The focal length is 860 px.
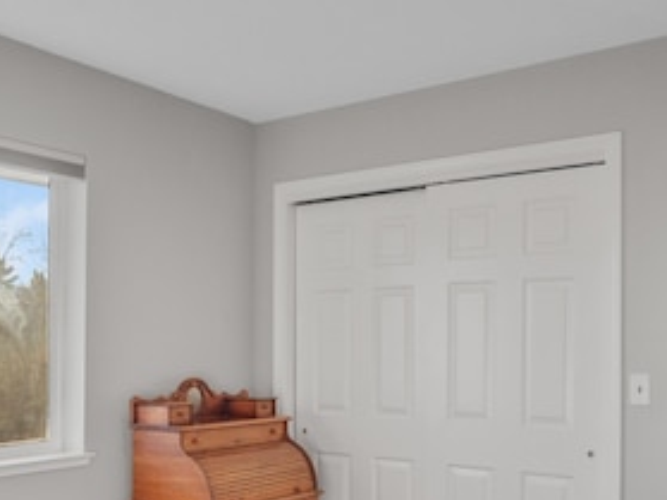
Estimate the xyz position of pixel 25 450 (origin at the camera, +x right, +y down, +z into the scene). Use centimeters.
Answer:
(-122, 79, 324)

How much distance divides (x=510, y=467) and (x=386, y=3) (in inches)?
74.8

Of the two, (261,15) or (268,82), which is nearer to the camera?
(261,15)

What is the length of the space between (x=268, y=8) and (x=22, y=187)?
1.23 metres

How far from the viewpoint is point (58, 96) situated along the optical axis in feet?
11.2

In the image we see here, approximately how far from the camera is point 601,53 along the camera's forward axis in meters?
3.44

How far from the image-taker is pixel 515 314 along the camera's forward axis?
361cm

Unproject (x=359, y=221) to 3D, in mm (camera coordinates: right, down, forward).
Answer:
(118, -124, 4131)

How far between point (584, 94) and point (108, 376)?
7.24 ft

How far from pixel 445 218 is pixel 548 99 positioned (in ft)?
2.12

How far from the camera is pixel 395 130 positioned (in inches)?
156

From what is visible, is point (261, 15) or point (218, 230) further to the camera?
point (218, 230)

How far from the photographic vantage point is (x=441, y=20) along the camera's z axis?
3119 mm

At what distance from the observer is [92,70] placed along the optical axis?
3.56m

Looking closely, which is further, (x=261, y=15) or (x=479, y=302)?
(x=479, y=302)

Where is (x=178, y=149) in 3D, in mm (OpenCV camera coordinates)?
(-713, -445, 3952)

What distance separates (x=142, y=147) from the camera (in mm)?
3768

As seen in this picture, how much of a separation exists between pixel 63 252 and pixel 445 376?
1.71 m

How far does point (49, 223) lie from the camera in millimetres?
3475

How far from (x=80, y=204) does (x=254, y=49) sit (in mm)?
936

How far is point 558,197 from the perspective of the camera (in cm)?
356
